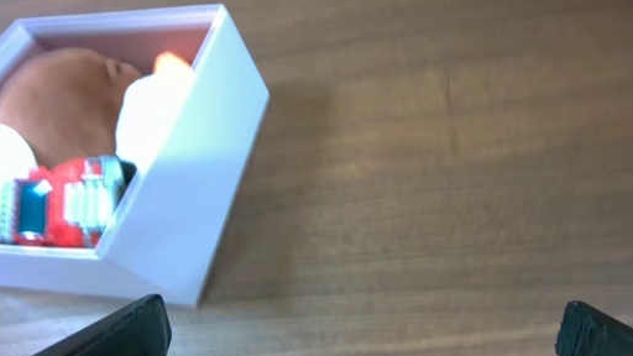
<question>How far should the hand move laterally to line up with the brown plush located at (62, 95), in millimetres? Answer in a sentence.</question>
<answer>The left-right offset of the brown plush located at (62, 95) with respect to the end effector is 221 mm left.</answer>
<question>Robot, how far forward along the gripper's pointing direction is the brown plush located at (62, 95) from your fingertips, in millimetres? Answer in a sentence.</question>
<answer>The approach depth from the fingertips to the brown plush located at (62, 95) is about 205 mm.</answer>
